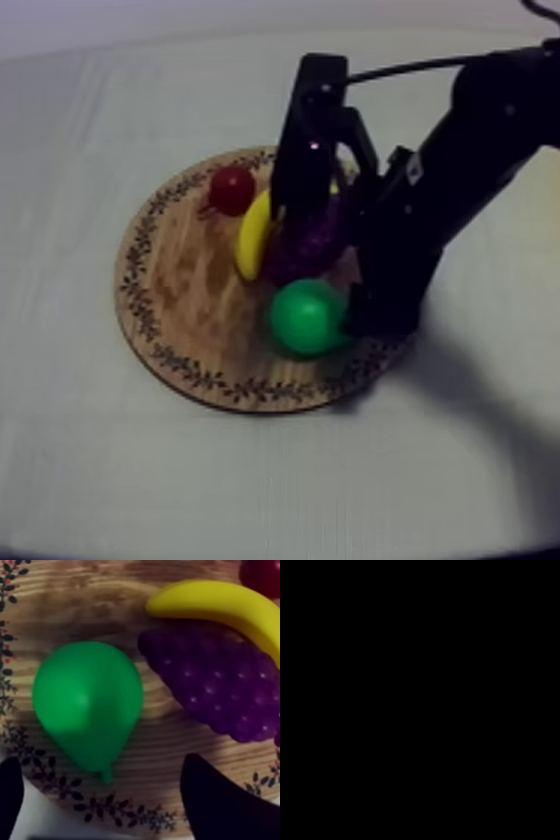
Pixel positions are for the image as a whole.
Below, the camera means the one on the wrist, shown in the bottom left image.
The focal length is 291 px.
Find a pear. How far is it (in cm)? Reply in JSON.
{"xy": [89, 705], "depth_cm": 14.4}
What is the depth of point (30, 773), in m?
0.190
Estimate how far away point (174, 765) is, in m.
0.200
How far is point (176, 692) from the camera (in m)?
0.173
